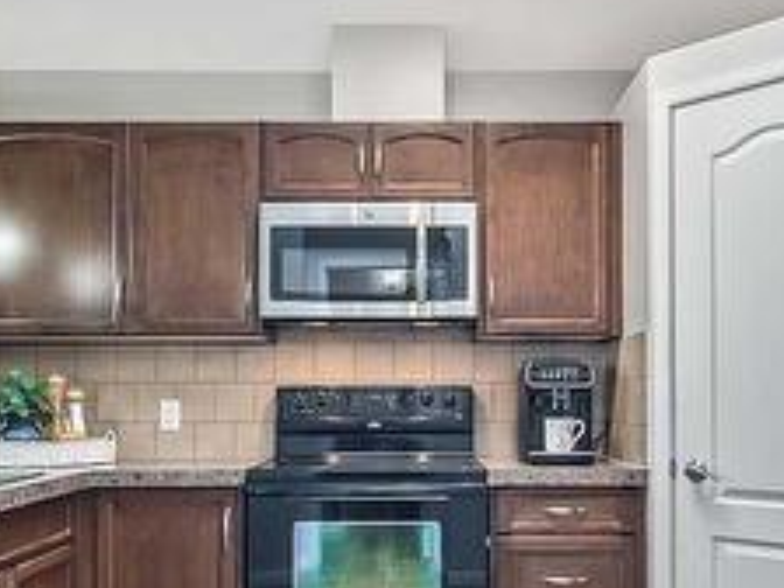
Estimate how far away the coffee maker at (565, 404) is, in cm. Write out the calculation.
Edges: (560, 356), (560, 463)
Physical size ≈ 36.7 cm
Size in the image = 463 − 356 = 107 px
Focal length ≈ 990 px
Depth = focal length × physical size / size in the image = 990 × 36.7 / 107 = 339.6 cm
